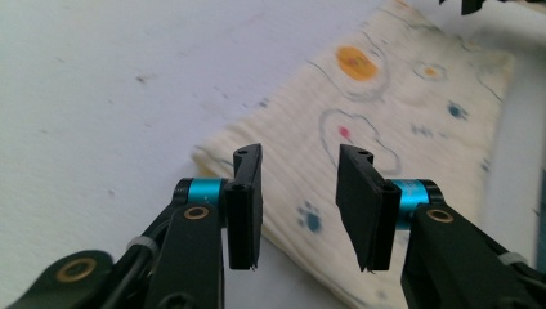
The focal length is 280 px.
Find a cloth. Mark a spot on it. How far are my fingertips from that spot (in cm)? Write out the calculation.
Where the fingertips would meet: pixel (297, 173), depth ≈ 11.4 cm
Cloth: pixel (386, 110), depth ≈ 21.5 cm
Forward = object depth - fingertip depth = 21.5 - 11.4 = 10.1 cm
Right of the fingertips ≈ 7.8 cm
Down from the fingertips ≈ -4.2 cm
Total distance = √(forward² + right² + down²) = √(10.1² + 7.8² + (-4.2)²) = 13.4 cm
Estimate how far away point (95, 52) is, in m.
0.20
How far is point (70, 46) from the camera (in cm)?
20.1
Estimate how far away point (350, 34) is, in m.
0.28
